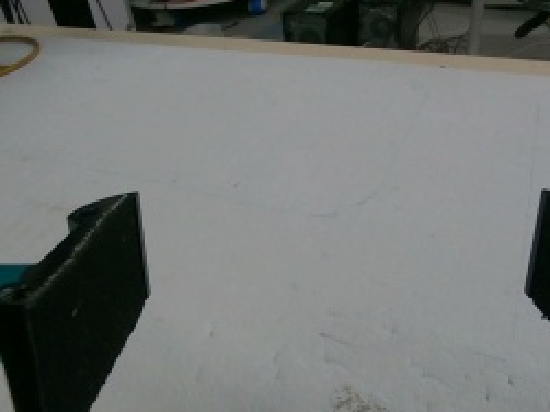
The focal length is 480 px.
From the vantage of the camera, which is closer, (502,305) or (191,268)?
(502,305)

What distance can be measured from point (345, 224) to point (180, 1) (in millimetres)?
2788

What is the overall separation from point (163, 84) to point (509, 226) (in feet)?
0.952

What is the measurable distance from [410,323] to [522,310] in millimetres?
42

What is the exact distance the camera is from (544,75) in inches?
13.15

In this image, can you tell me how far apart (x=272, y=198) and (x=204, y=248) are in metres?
0.047

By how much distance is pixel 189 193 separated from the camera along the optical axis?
263 mm

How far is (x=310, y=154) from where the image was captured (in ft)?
0.923

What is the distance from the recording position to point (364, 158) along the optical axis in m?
0.271

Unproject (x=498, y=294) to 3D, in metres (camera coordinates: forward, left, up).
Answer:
(0.184, -0.087, -0.035)

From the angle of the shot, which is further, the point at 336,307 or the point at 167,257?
the point at 167,257

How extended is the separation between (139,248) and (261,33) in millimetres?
2558

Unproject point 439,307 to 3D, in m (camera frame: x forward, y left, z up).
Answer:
(0.183, -0.063, -0.039)

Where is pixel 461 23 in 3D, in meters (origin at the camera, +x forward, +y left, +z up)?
(2.277, -0.908, 0.892)

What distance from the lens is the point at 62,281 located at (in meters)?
0.070

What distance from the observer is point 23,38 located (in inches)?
21.35

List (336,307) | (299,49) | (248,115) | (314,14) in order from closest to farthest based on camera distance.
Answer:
(336,307) < (248,115) < (299,49) < (314,14)

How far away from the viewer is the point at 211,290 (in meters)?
0.204

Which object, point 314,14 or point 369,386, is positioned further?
point 314,14

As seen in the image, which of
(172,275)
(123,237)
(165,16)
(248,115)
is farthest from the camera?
(165,16)

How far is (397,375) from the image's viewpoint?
0.162 m

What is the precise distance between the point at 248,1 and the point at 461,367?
291.7 centimetres

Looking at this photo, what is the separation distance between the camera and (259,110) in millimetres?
335
